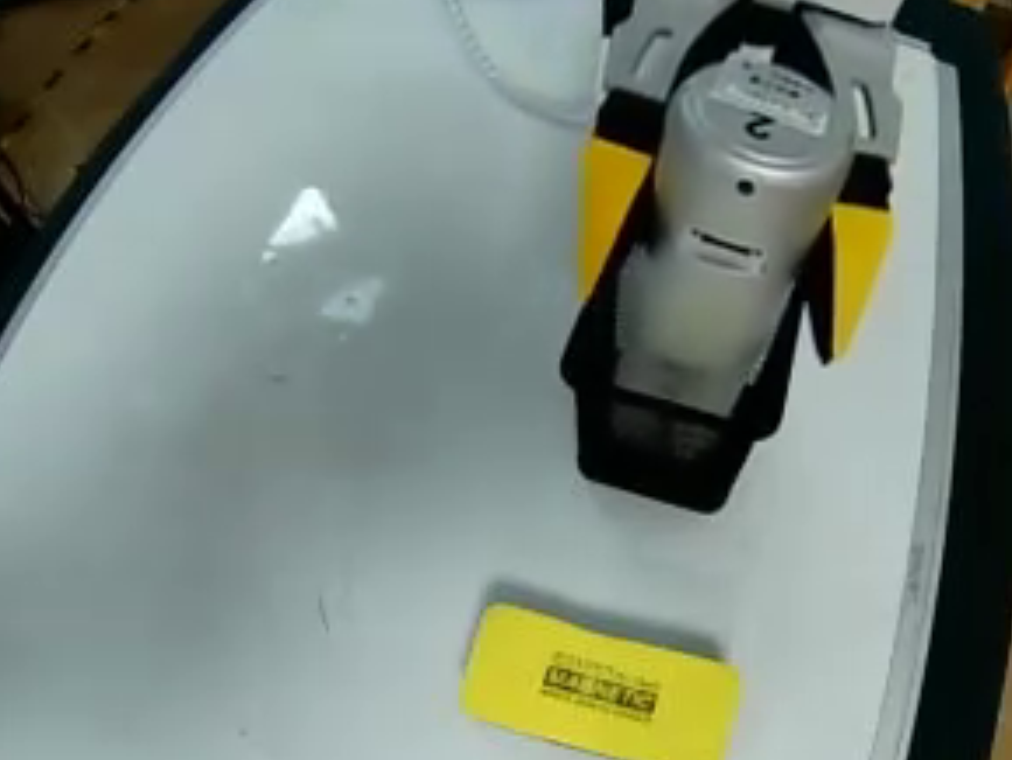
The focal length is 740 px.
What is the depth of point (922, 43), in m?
0.489
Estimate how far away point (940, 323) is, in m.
0.387
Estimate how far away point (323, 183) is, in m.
0.407
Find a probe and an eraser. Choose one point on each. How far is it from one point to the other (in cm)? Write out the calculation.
Probe: at (737, 211), depth ≈ 17.2 cm
Eraser: at (597, 684), depth ≈ 28.7 cm
Offset across the image ≈ 15.1 cm
Depth offset = 28.7 - 17.2 = 11.5 cm
Distance = sqrt(offset across the image^2 + depth offset^2) = sqrt(15.1^2 + 11.5^2) = 19.0 cm
